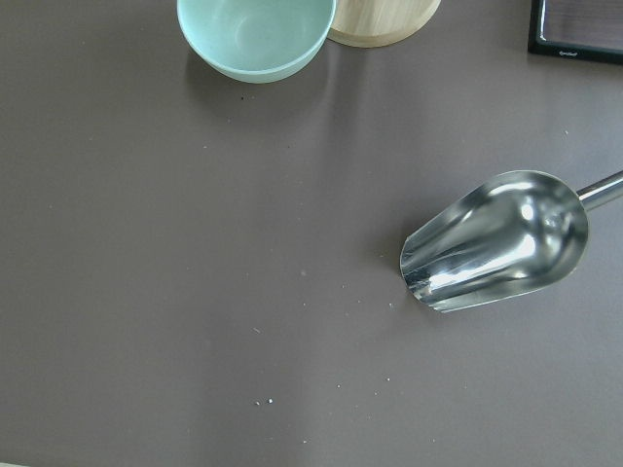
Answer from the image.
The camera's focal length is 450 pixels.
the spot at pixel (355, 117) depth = 0.42 meters
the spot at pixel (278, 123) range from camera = 0.42 meters
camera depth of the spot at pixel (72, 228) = 0.41 meters
